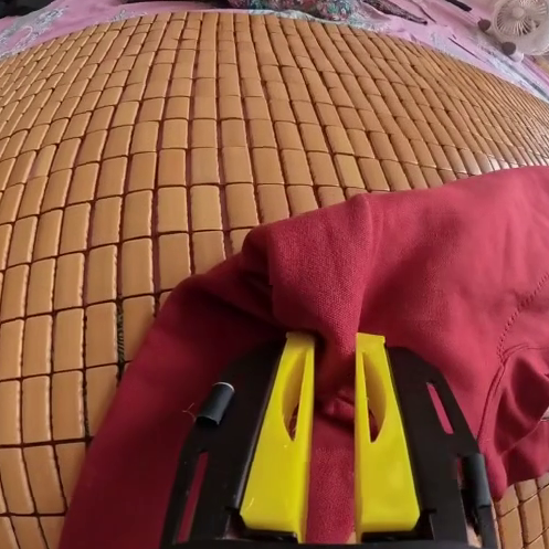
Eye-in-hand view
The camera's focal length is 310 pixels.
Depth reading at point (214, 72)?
34.6 cm

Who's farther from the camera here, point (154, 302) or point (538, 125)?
Point (538, 125)

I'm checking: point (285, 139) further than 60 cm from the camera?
No

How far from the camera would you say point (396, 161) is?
30.7 cm

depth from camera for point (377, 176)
29.1 cm

